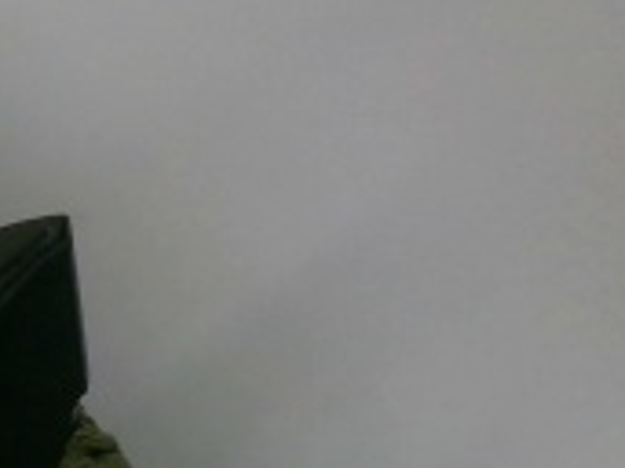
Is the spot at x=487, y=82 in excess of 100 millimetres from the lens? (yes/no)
Yes.
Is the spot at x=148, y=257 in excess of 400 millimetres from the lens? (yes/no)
No.
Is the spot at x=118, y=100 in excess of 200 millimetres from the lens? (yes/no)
Yes.
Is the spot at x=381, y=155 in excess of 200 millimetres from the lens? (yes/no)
Yes.
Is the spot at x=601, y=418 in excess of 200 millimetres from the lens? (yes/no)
Yes.
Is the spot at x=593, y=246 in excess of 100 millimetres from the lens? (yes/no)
Yes.
